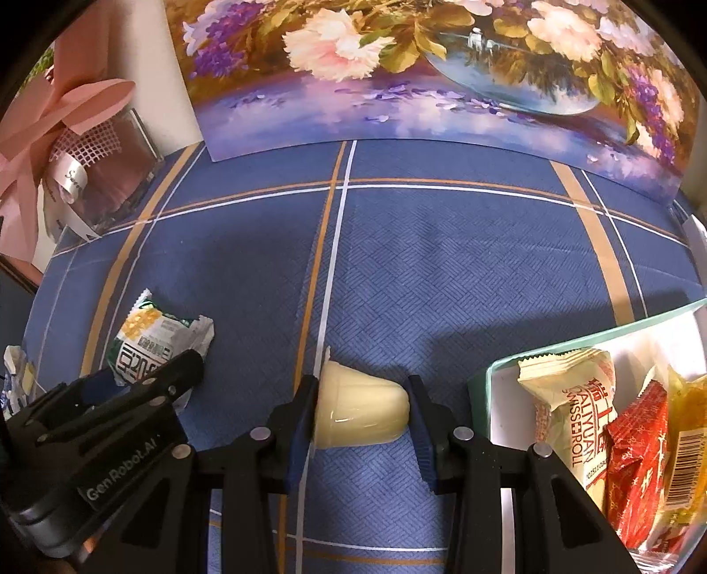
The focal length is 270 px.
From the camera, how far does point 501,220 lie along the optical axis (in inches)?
6.27

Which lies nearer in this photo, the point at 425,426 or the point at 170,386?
the point at 425,426

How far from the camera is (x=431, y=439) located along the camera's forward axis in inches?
2.83

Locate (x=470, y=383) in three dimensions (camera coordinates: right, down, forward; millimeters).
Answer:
(53, 34, 117)

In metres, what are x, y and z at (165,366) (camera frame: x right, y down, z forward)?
(-0.096, 0.028, 0.108)

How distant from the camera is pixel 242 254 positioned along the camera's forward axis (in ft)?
0.564

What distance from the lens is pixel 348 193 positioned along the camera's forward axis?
0.183 metres

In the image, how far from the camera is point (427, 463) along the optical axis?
6.9 centimetres

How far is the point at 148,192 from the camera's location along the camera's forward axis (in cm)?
24.6

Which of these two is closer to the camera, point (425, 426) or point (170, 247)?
point (425, 426)

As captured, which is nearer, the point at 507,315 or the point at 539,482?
the point at 539,482

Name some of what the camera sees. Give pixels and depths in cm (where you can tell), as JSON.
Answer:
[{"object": "jelly cup", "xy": [360, 409], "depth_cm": 9.9}, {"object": "roll", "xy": [570, 406], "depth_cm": 7.3}, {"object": "flower painting", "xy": [442, 80]}]

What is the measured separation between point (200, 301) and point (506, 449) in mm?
185

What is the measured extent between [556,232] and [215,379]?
9.64 inches

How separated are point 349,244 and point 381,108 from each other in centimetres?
13.7

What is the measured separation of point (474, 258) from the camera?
0.490 feet

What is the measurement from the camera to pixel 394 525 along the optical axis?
9.8 centimetres

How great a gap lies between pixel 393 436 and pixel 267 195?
0.626ft
